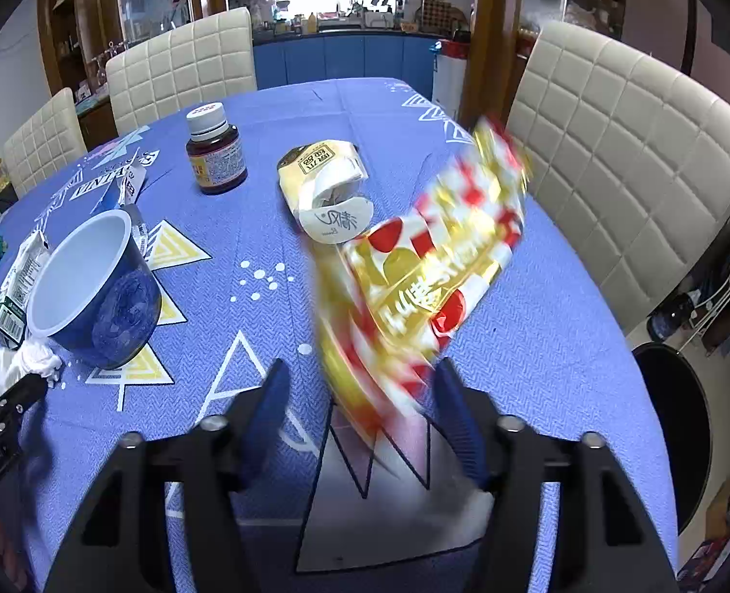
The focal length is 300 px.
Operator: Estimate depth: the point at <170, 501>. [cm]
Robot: Estimated at 8.4 centimeters.
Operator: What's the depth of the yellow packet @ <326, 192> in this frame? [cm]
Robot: 16.0 centimeters from the camera.
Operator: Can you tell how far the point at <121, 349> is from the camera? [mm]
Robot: It's 115 millimeters away.
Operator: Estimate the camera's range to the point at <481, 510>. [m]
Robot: Maybe 0.088 meters.
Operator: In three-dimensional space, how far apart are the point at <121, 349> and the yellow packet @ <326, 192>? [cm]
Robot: Around 14.3 centimeters.
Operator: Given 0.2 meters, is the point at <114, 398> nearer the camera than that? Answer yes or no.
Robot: yes
